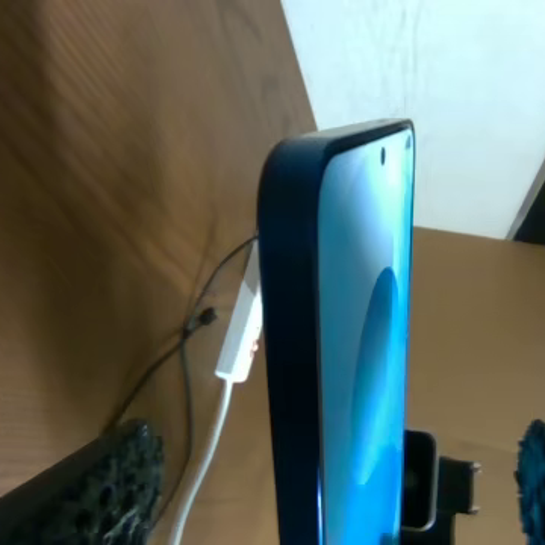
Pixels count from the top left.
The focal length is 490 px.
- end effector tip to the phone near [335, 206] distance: 5cm
